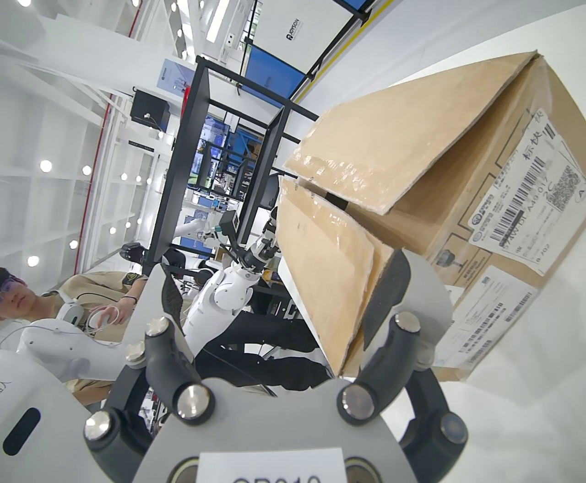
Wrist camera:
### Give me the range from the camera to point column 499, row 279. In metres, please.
0.166 m

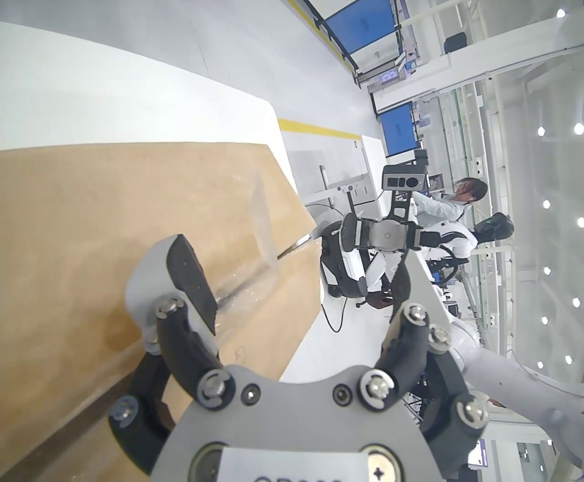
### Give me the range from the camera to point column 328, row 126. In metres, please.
2.701 m

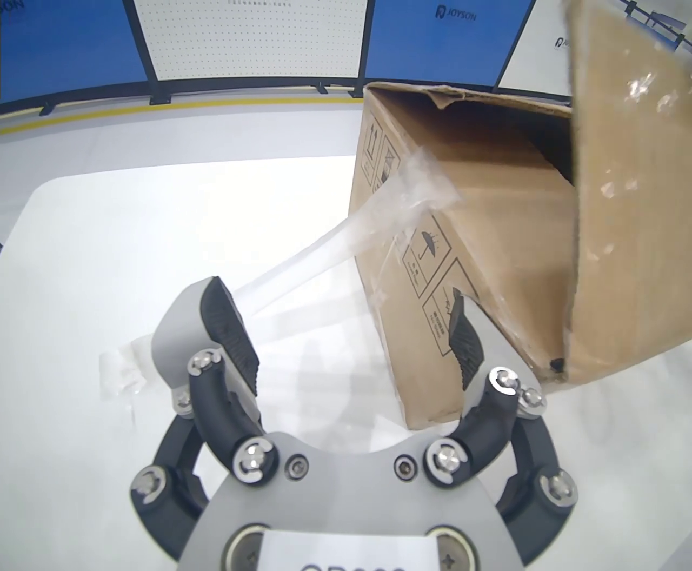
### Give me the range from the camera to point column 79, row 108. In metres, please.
1.688 m

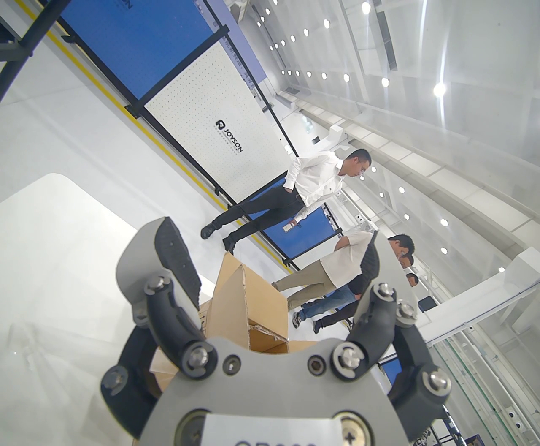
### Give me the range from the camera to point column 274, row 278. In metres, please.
2.805 m

